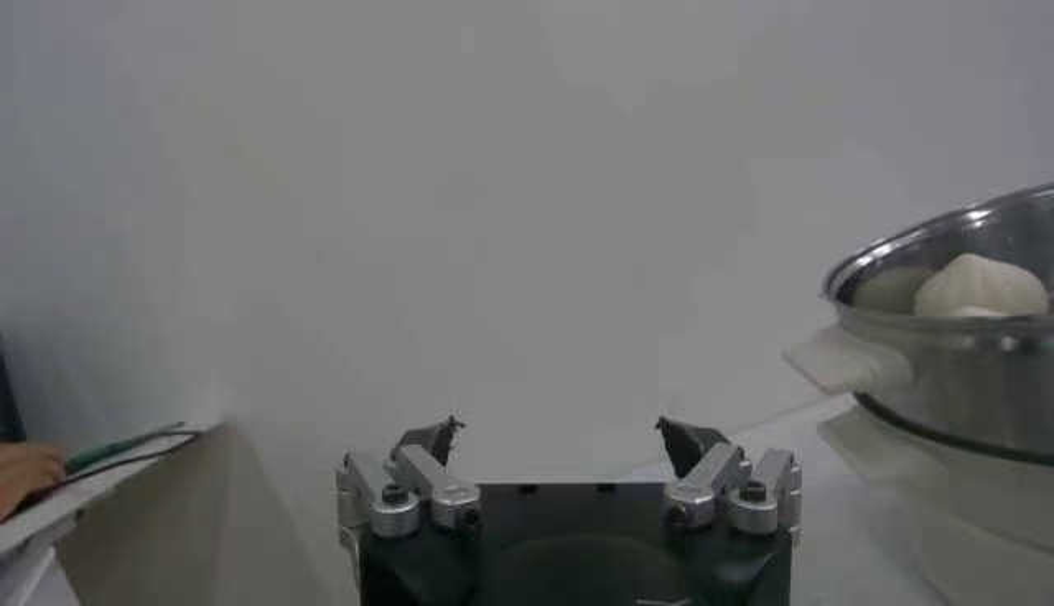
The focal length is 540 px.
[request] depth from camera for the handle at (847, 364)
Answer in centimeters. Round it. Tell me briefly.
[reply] From the viewpoint of this photo, the handle at (847, 364) is 32 cm away.
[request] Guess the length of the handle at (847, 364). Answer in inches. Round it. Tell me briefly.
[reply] In real life, the handle at (847, 364) is about 3 in long.
